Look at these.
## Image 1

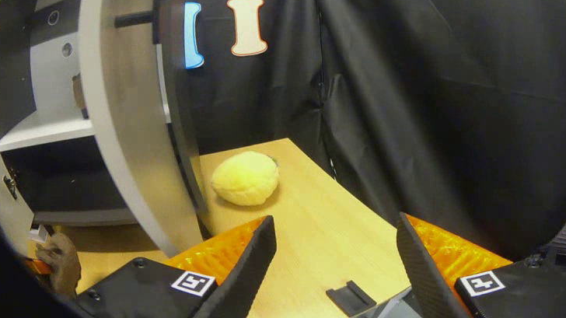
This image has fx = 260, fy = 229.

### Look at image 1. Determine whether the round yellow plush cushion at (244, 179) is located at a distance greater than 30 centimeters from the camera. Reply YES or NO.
YES

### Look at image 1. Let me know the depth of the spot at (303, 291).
Estimated at 41 centimeters.

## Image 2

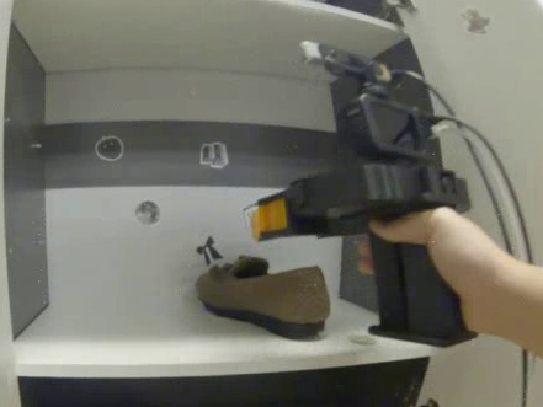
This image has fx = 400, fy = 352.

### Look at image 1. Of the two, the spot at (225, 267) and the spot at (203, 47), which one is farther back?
That's the spot at (203, 47).

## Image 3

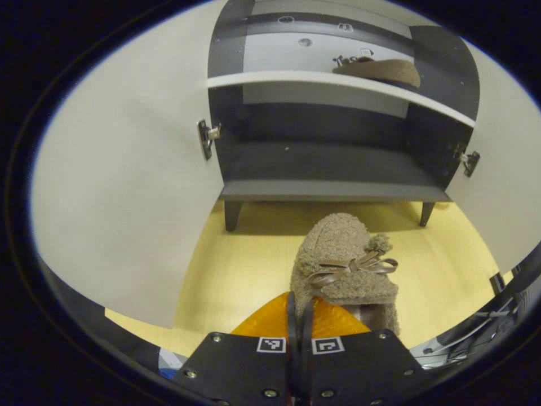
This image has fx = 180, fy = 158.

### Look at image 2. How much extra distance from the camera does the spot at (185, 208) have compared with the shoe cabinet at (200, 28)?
Something like 7 centimeters.

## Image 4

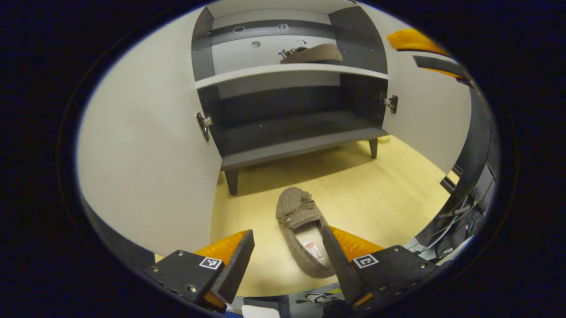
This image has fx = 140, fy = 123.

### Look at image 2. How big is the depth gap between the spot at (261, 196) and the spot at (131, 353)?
Something like 30 centimeters.

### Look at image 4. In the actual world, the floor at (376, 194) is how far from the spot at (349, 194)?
Just about 7 centimeters.

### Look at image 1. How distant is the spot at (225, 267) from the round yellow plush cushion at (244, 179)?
That's roughly 50 centimeters.

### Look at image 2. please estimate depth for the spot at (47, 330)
34 centimeters from the camera.

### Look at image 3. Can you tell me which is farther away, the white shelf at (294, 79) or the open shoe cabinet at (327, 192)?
The farther one is the open shoe cabinet.

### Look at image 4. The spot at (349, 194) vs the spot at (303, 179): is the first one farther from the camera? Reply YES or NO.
NO

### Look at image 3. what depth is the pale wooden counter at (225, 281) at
Roughly 27 centimeters.

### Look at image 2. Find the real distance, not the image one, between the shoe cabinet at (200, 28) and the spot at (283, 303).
About 40 centimeters.

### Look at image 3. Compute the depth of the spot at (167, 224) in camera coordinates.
Estimated at 15 centimeters.

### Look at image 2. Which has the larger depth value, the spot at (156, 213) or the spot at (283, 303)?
The spot at (156, 213) is the more distant one.

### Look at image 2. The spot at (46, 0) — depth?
Roughly 34 centimeters from the viewpoint.

